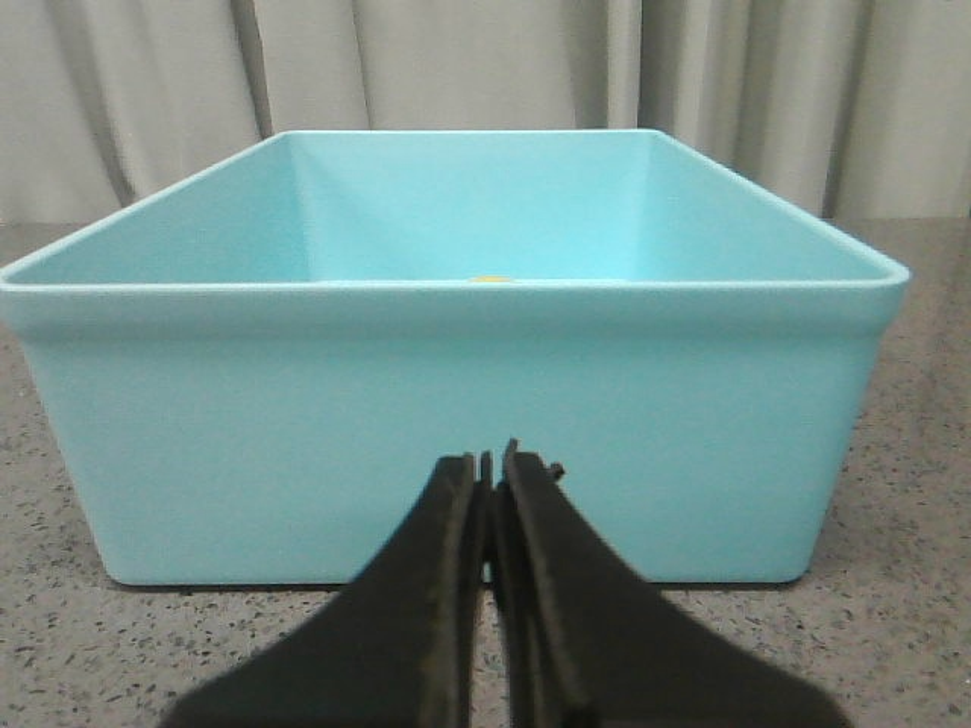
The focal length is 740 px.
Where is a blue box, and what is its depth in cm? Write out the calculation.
Pixel: (261, 348)
Edge pixels: (28, 359), (874, 354)
Apparent size = √((874 − 28)² + (359 − 354)²) = 846 px
Actual size ≈ 21.9 cm
Depth = focal length × actual size ÷ apparent size = 740 × 21.9 ÷ 846 = 19.2 cm
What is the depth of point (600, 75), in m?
0.659
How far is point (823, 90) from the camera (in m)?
0.644
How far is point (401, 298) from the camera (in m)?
0.185
